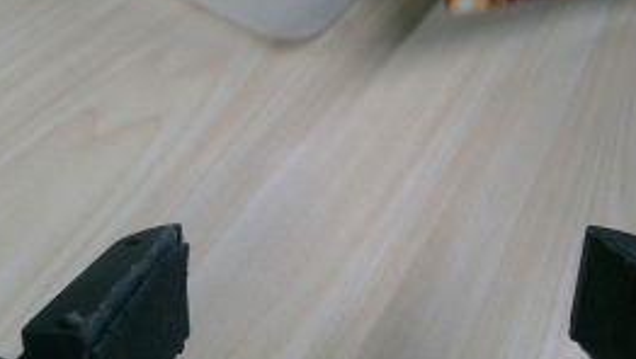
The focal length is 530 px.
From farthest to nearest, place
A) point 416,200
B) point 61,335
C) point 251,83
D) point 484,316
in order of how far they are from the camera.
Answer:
point 251,83 → point 416,200 → point 484,316 → point 61,335

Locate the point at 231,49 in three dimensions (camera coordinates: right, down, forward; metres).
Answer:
(-0.035, -0.052, 0.221)

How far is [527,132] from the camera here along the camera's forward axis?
209 millimetres

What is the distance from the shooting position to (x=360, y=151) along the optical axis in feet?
0.642

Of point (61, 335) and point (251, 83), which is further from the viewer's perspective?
point (251, 83)

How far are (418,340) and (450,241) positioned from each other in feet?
0.124

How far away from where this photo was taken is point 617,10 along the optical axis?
0.263 m

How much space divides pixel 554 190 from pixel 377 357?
9.5cm

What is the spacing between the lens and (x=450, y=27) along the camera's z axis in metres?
0.243

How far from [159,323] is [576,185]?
6.61 inches

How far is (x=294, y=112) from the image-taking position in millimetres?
205

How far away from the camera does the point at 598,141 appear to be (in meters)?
0.209

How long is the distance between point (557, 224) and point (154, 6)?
0.607 ft

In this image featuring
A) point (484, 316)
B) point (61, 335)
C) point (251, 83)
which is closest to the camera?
point (61, 335)

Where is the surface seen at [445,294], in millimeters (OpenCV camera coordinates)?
(41, 37, 165)

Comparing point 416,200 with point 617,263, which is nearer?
point 617,263

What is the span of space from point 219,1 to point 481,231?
0.462 ft

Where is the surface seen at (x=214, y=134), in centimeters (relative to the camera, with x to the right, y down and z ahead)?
(-3.7, -1.6, 19.5)

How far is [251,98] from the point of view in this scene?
20.6cm

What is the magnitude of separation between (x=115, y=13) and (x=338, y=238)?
13.8cm

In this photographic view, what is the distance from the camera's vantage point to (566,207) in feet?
0.619

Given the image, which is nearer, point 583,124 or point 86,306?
point 86,306

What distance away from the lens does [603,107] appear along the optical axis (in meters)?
0.221
